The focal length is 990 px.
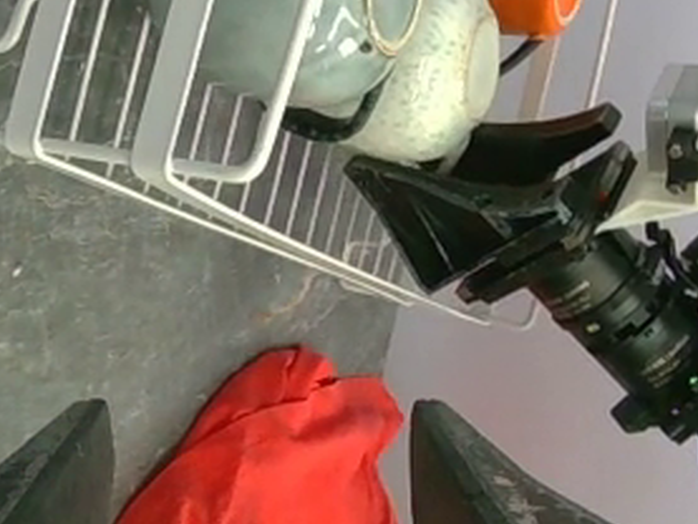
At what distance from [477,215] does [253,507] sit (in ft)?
0.72

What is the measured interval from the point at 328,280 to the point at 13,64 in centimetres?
33.8

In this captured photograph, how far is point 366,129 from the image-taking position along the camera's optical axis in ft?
1.50

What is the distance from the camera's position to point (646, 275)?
1.509 ft

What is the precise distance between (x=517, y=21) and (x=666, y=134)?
17.8 cm

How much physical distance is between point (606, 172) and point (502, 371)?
400mm

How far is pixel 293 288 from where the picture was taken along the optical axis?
2.101 feet

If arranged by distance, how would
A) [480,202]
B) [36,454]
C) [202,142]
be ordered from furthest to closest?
[202,142] > [480,202] > [36,454]

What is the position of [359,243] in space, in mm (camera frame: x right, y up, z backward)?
(6, 13, -720)

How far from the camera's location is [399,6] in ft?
1.24

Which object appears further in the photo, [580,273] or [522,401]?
[522,401]

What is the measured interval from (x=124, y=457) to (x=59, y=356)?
8.7cm

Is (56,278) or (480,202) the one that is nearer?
(56,278)

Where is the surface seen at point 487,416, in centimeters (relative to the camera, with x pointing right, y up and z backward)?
(11.5, -13.1, -83.6)

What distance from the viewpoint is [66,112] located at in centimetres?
41.2

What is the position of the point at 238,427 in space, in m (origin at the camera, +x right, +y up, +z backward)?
(-0.064, -0.094, -0.557)

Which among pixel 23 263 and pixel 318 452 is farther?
pixel 318 452

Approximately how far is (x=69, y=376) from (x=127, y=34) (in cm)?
15.8

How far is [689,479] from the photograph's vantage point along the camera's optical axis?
0.77 metres

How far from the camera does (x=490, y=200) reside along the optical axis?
46.7 cm

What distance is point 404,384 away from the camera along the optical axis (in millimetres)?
861

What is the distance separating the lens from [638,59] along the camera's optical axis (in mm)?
818

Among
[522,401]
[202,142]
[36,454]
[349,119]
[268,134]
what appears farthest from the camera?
[522,401]
